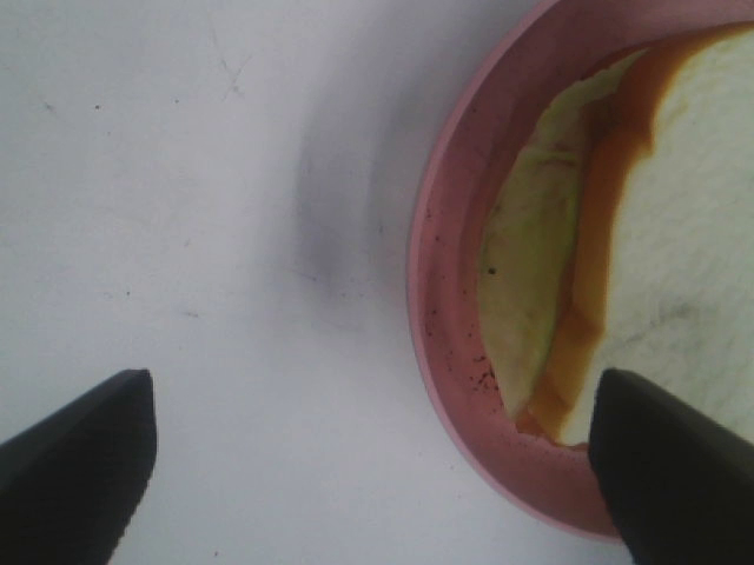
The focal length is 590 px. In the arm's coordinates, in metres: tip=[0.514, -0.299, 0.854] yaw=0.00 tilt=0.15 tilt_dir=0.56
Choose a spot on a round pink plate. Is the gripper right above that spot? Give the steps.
Round pink plate: at (441, 294)
Going straight down, the gripper lands at: (333, 261)
Gap right in the image: about 0.039 m
Gap up in the image: about -0.010 m
Image right, in the arm's axes = (cos(yaw), sin(yaw)) = (cos(0.00), sin(0.00)) = (1.000, 0.000)
Image up, in the arm's axes = (-sin(yaw), cos(yaw)) = (0.000, 1.000)
Move = gap right * image right + gap up * image up = 0.039 * (1.000, 0.000) + (-0.010) * (0.000, 1.000) = (0.039, -0.010) m
Target = tip + move = (0.514, -0.299) + (0.039, -0.010) = (0.553, -0.309) m
Length of the move = sqrt(0.039^2 + (-0.010)^2) = 0.040 m
Lined up (within 0.02 m)? 0.040 >= 0.02, so no
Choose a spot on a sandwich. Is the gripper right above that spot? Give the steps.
Sandwich: at (661, 236)
Going straight down, the gripper lands at: (333, 261)
Gap right in the image: about 0.095 m
Gap up in the image: about 0.021 m
Image right, in the arm's axes = (cos(yaw), sin(yaw)) = (cos(0.00), sin(0.00)) = (1.000, 0.000)
Image up, in the arm's axes = (-sin(yaw), cos(yaw)) = (0.000, 1.000)
Move = gap right * image right + gap up * image up = 0.095 * (1.000, 0.000) + 0.021 * (0.000, 1.000) = (0.095, 0.021) m
Target = tip + move = (0.514, -0.299) + (0.095, 0.021) = (0.609, -0.278) m
Length of the move = sqrt(0.095^2 + 0.021^2) = 0.097 m
Lined up (within 0.02 m)? 0.097 >= 0.02, so no
